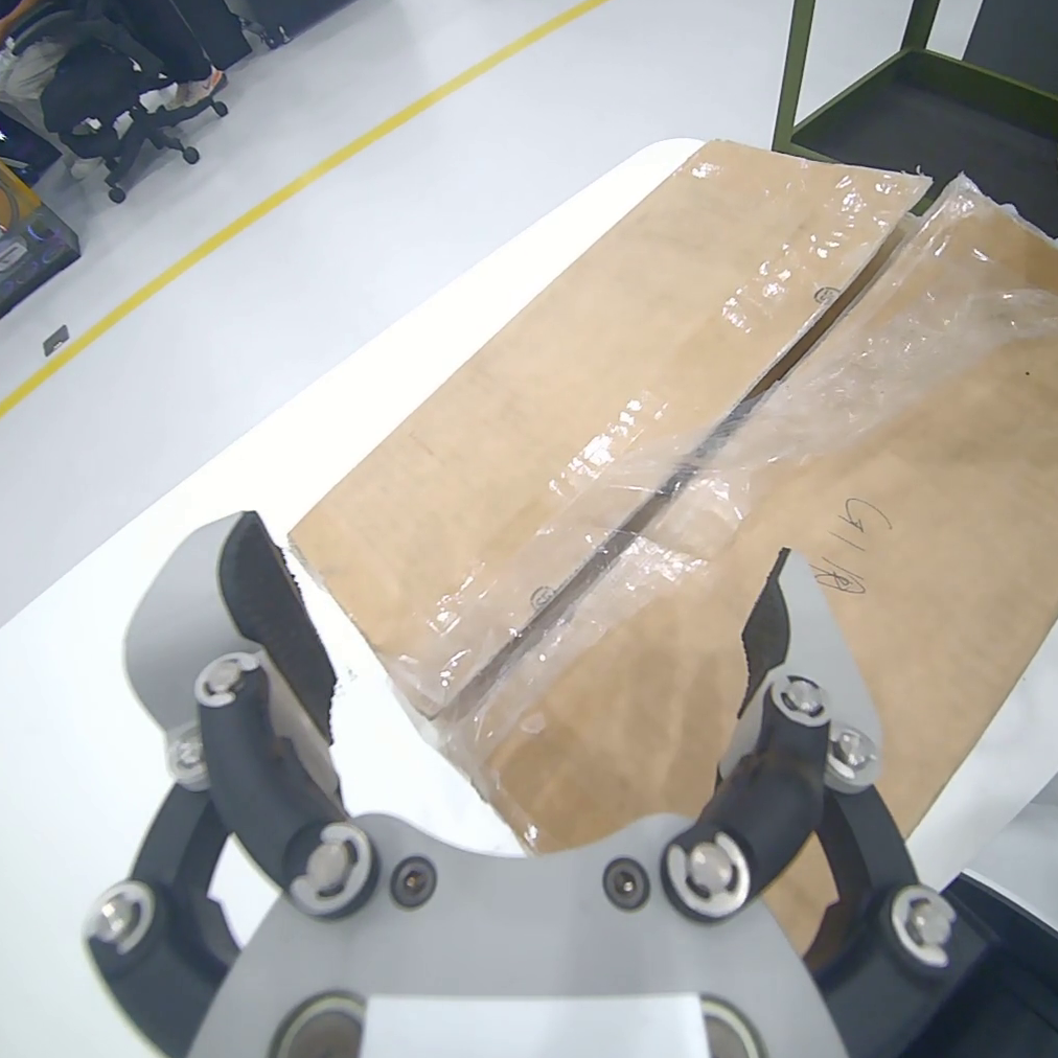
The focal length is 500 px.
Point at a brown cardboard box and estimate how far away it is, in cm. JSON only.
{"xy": [953, 455], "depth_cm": 17.7}
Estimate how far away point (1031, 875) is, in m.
0.493
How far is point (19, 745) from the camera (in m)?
0.409
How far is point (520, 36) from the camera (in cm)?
197.2
